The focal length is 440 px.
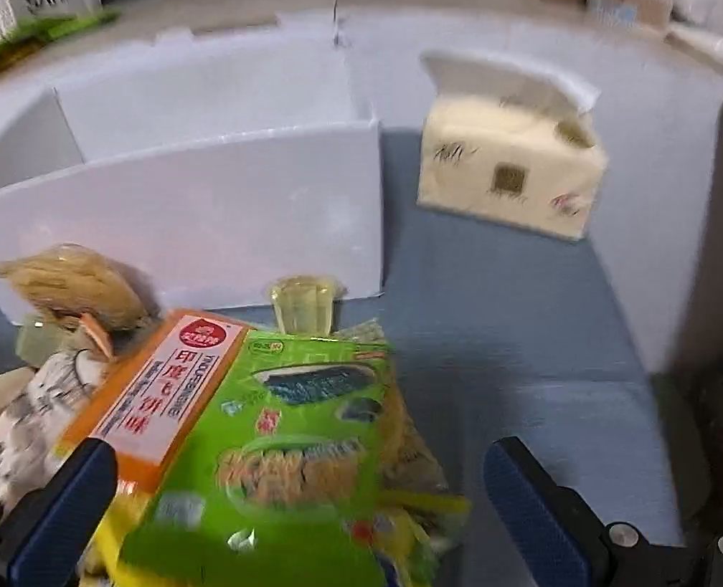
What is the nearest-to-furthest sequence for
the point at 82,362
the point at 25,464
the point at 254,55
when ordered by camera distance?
the point at 25,464
the point at 82,362
the point at 254,55

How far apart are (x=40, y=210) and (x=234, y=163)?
118 millimetres

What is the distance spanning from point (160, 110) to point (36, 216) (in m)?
0.20

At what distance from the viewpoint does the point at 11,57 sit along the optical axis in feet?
1.39

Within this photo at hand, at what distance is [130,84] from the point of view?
13.11 inches

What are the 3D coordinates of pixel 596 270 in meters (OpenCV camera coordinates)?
(0.178, -0.019, 0.300)

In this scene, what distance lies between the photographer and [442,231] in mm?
324

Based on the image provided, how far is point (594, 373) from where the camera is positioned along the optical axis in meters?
0.24

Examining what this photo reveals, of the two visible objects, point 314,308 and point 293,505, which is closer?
point 293,505

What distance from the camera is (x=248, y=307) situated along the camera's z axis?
0.905 ft

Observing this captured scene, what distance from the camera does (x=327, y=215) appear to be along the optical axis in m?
0.23

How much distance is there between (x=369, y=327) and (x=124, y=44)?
1.274 ft

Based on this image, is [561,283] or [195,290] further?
[561,283]

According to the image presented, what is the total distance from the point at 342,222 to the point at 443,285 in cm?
9.1

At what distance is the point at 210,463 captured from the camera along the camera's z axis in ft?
0.45

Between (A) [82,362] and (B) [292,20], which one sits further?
(B) [292,20]

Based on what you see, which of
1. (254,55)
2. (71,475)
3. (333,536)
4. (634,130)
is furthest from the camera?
(634,130)

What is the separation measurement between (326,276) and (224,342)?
0.233 ft

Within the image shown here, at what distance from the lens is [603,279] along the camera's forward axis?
0.966 feet

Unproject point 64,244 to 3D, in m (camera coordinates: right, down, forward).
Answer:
(-0.168, -0.031, 0.211)

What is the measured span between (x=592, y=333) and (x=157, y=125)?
0.40m

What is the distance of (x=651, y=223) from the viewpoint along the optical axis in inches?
20.03

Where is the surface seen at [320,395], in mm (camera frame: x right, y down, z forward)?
(-16, 42, 179)
